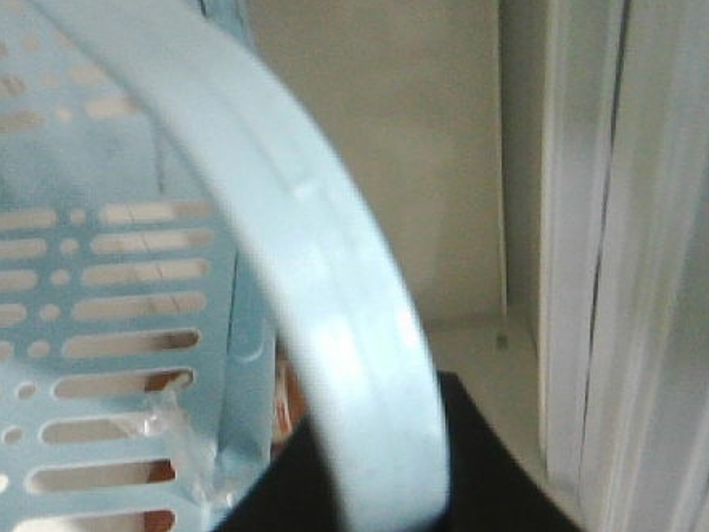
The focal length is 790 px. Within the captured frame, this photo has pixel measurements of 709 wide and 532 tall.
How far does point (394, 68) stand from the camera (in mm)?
500

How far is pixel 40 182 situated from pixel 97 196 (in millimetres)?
24

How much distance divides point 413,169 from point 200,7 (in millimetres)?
284

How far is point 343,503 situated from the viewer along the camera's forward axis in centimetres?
8.2

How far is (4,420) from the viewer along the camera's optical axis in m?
0.266

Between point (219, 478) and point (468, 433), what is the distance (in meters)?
0.157

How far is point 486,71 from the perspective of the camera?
50.0 cm

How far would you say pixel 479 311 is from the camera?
0.664 metres

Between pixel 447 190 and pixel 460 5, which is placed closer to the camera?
pixel 460 5

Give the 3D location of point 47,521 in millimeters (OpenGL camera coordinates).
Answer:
(-91, -75, -245)

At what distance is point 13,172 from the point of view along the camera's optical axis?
350mm

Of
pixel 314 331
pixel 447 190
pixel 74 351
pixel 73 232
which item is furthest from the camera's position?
pixel 447 190

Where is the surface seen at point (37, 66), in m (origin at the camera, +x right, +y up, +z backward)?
(-0.128, 0.081, -0.327)

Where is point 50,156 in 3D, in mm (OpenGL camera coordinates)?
(-130, 47, -346)

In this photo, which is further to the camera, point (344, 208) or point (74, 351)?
point (74, 351)

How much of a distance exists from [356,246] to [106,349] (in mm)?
226

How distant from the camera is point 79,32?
0.268ft

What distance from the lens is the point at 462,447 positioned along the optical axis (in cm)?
9.3

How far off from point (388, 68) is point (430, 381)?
1.434 feet

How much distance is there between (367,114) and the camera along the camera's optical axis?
52.4cm

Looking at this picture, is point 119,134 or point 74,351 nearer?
point 74,351

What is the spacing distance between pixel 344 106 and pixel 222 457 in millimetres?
322

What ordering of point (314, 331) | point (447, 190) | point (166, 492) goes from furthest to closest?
point (447, 190) > point (166, 492) > point (314, 331)
